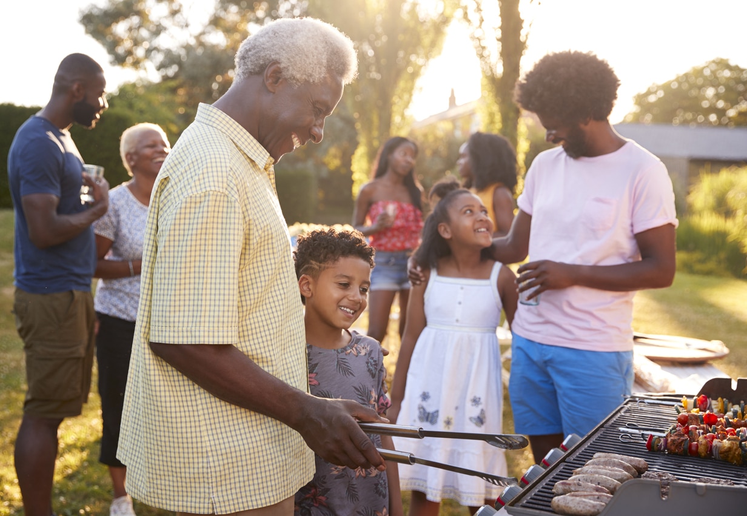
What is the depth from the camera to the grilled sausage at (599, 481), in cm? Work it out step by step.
Opposite edges: (572, 475), (616, 490)
Actual span across the line of sight ≈ 11.2 cm
Span in the image = √((616 - 572)² + (490 - 475)²) = 46 px
Focal length ≈ 690 px
Distance = focal length × actual span / span in the image = 690 × 11.2 / 46 = 168.0 cm
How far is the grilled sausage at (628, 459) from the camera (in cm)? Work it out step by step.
Opposite edges: (595, 453), (647, 469)
Actual span across the line of sight ≈ 15.0 cm
Span in the image = √((647 - 595)² + (469 - 453)²) = 54 px
Distance = focal length × actual span / span in the image = 690 × 15.0 / 54 = 191.7 cm
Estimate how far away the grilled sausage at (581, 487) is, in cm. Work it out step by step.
Opposite edges: (552, 491), (608, 490)
Actual span across the line of sight ≈ 13.2 cm
Span in the image = √((608 - 552)² + (491 - 490)²) = 56 px
Distance = focal length × actual span / span in the image = 690 × 13.2 / 56 = 162.6 cm
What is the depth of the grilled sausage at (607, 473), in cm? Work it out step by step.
Opposite edges: (576, 469), (633, 478)
Actual span across the line of sight ≈ 14.7 cm
Span in the image = √((633 - 576)² + (478 - 469)²) = 58 px
Distance = focal length × actual span / span in the image = 690 × 14.7 / 58 = 174.9 cm
